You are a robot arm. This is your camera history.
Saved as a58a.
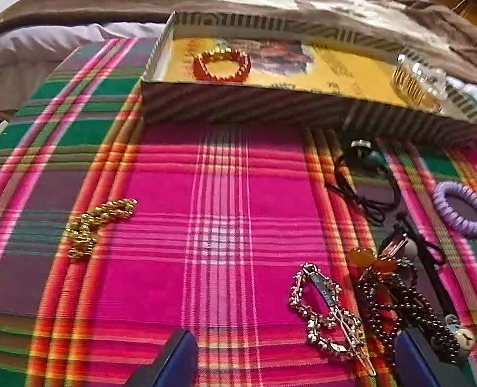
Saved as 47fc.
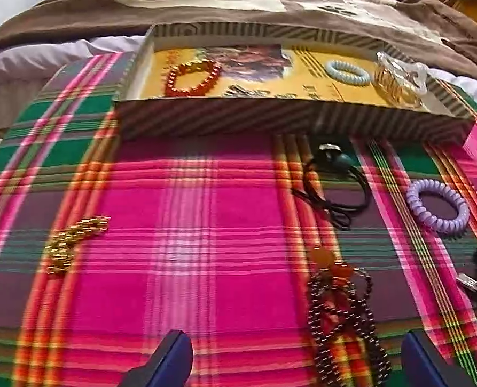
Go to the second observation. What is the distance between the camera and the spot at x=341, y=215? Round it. 20 centimeters
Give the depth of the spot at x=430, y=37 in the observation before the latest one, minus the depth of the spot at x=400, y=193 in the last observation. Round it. 86 centimeters
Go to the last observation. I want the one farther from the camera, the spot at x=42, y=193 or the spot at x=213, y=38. the spot at x=213, y=38
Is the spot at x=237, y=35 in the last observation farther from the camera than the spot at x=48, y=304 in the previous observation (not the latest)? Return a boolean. true
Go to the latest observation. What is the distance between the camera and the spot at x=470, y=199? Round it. 22 centimeters
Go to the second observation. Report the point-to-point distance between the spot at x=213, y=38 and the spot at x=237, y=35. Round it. 3 centimeters
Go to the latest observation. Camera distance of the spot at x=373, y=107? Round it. 24 centimeters
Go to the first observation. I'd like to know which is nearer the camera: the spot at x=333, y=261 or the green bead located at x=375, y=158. the spot at x=333, y=261
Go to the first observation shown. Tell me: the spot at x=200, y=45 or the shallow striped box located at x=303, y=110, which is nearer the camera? the shallow striped box located at x=303, y=110
